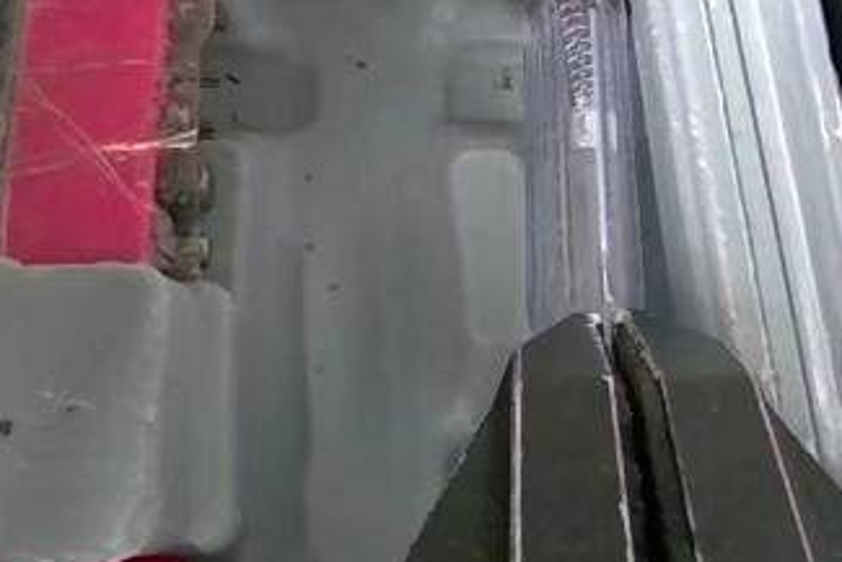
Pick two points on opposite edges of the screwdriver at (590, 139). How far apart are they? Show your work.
Actual size ≈ 1.4 cm
Endpoints: (525, 141), (642, 138)
Size in pixels = √((642 - 525)² + (141 - 138)²) = 117 px
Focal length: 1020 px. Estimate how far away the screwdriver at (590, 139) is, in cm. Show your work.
Distance from the camera = focal length × actual size / size in pixels = 1020 × 1.4 / 117 = 12.2 cm
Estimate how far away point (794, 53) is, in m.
0.13
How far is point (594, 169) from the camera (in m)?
0.12
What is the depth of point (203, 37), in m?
0.12
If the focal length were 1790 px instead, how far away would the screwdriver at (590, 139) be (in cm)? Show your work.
Distance from the camera = focal length × actual size / size in pixels = 1790 × 1.4 / 117 = 21.4 cm
